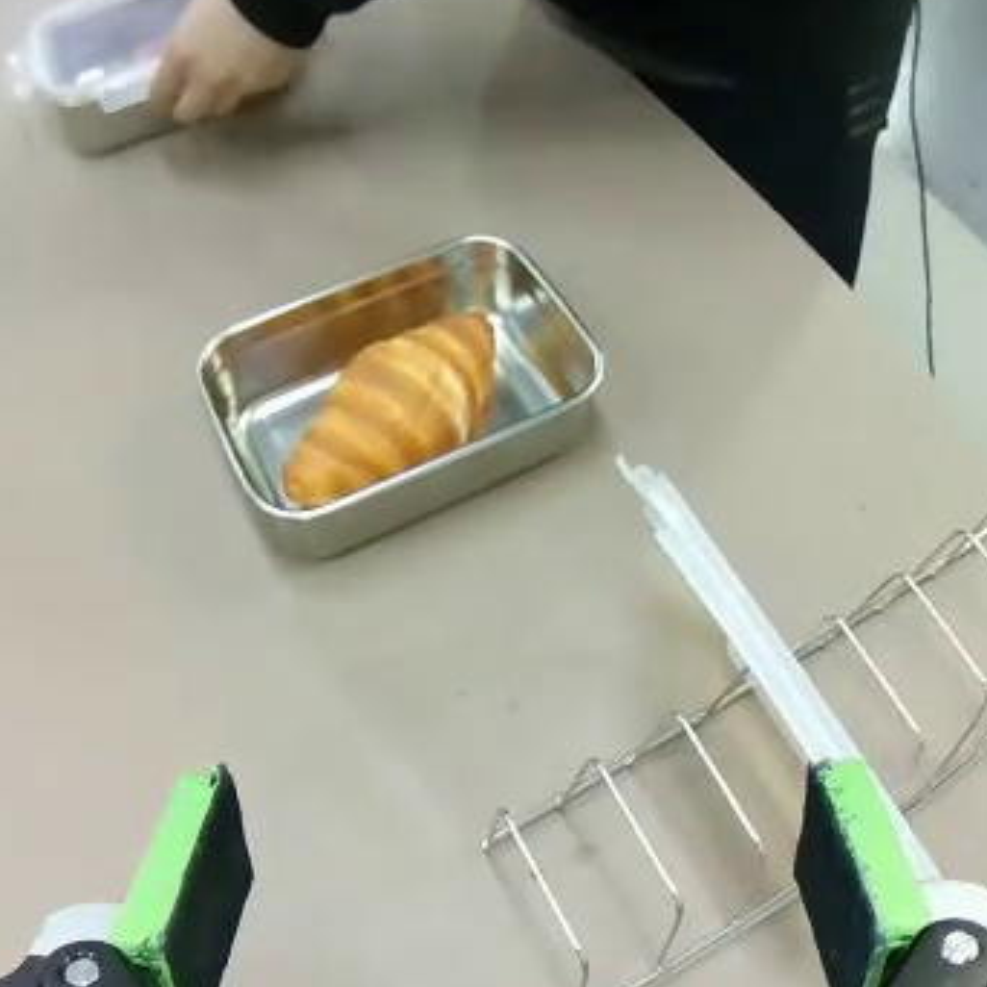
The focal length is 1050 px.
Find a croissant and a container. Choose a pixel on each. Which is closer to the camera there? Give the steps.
Croissant: at (408, 399), depth ≈ 48.6 cm
Container: at (272, 367), depth ≈ 53.5 cm
Comparison: 48.6 < 53.5
Closer: croissant
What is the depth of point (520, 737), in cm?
45.1
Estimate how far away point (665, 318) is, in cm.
57.2
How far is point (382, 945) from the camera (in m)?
0.408
